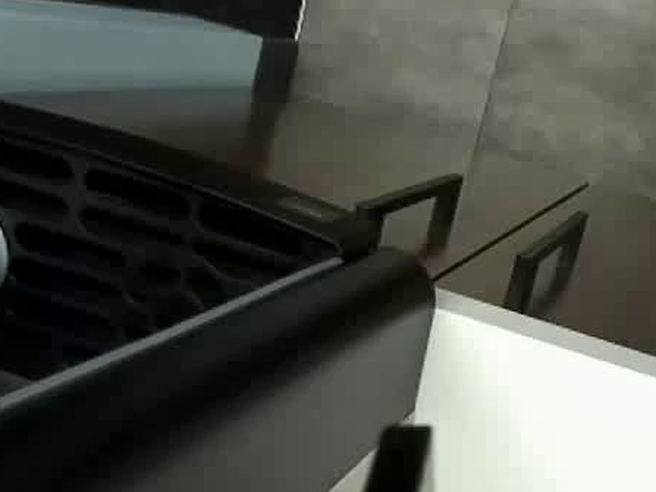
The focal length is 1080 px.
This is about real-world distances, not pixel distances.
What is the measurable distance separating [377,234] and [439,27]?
87.9 cm

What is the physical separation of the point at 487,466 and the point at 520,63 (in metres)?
0.886

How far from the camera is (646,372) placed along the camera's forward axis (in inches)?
20.77

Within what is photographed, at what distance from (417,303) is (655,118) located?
0.861m

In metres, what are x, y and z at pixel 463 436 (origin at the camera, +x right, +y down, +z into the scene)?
(0.071, 0.101, 0.565)

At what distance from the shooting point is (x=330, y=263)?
0.525 meters

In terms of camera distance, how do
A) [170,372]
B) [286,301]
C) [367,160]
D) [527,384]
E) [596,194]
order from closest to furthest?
1. [170,372]
2. [286,301]
3. [527,384]
4. [367,160]
5. [596,194]

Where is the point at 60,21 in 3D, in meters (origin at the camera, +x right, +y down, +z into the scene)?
(-0.234, -0.199, 1.052)

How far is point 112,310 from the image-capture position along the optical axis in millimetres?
597

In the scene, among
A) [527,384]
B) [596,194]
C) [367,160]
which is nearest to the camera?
[527,384]

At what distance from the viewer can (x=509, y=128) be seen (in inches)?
54.36

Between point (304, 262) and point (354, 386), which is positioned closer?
point (354, 386)

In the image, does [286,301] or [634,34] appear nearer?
[286,301]

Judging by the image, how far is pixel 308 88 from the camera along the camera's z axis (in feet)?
4.865

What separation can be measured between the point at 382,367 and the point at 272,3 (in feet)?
3.361

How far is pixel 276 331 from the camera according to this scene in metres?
0.426

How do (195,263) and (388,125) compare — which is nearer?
(195,263)

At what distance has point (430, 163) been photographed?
3.505 feet

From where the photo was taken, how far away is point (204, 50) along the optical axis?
124.9cm

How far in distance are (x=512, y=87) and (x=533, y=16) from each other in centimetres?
8.9

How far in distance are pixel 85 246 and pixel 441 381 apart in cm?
20.0

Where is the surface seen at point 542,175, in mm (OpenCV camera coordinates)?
(229, -77, 1144)

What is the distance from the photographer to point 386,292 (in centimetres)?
51.8
